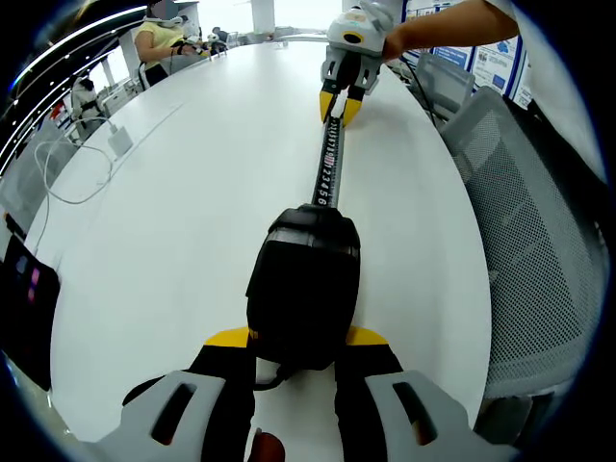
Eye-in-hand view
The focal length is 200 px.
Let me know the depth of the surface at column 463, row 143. 26.5 centimetres, roughly.
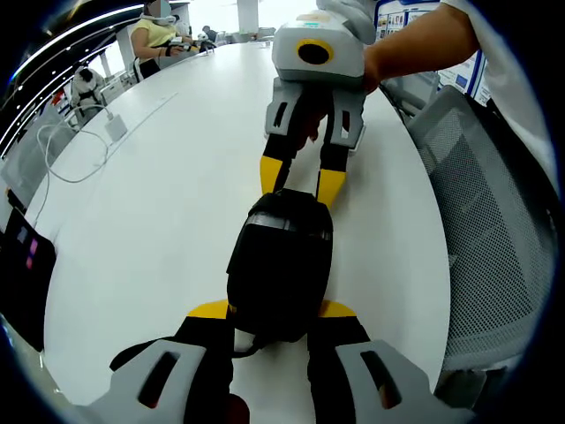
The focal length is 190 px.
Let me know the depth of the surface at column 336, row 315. 8.5 centimetres, roughly.
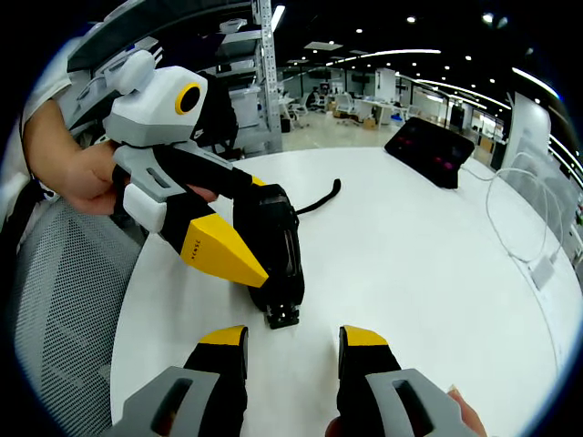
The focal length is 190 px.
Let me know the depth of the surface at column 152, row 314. 15.1 centimetres, roughly.
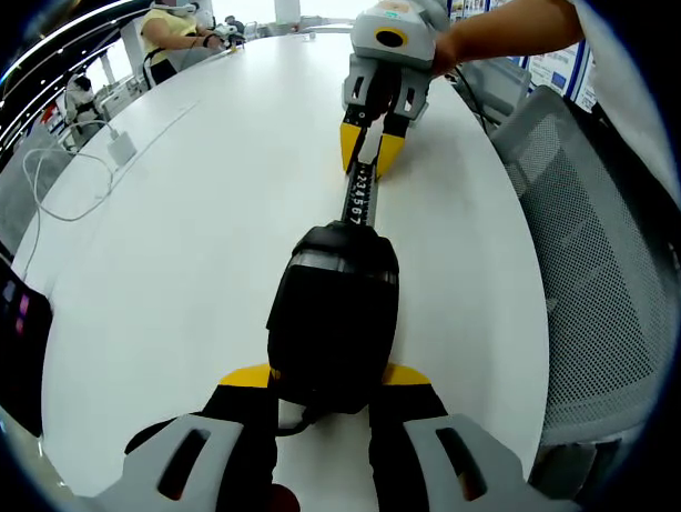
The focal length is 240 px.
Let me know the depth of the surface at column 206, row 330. 14.8 centimetres, roughly.
